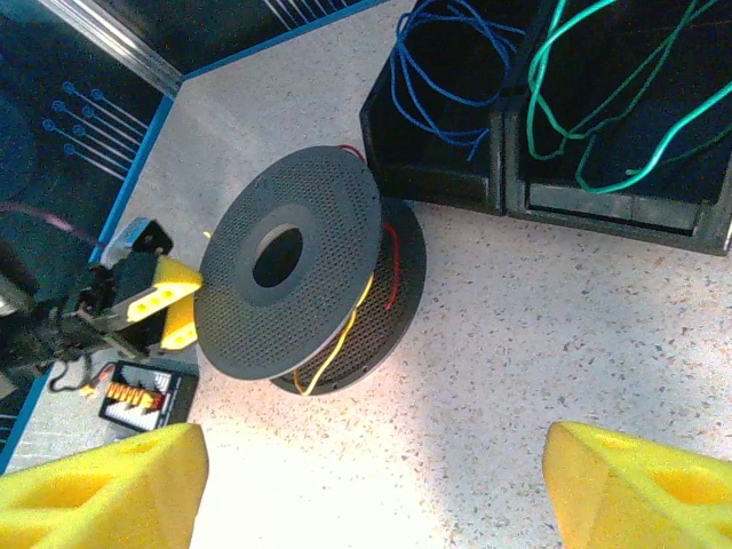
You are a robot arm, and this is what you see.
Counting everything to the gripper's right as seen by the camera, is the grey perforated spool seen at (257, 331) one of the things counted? No
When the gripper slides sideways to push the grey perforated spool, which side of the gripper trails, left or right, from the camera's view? Right
